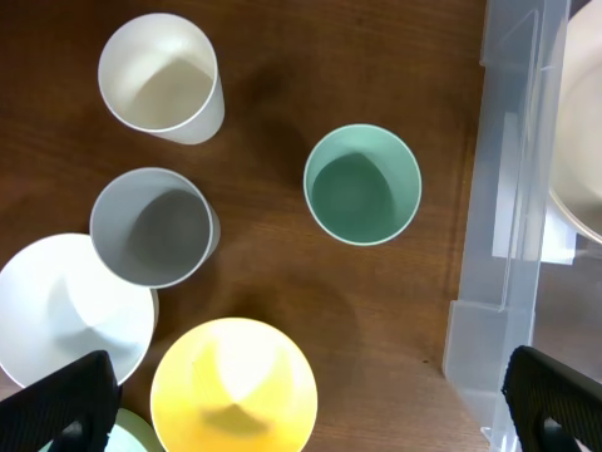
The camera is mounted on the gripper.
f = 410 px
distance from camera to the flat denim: not in frame
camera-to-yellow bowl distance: 338 millimetres
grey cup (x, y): (152, 226)
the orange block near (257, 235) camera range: orange block not found
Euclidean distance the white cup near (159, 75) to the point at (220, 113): 59 millimetres
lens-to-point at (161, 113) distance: 336 millimetres
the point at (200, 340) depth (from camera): 323 millimetres
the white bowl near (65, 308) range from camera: 339 millimetres
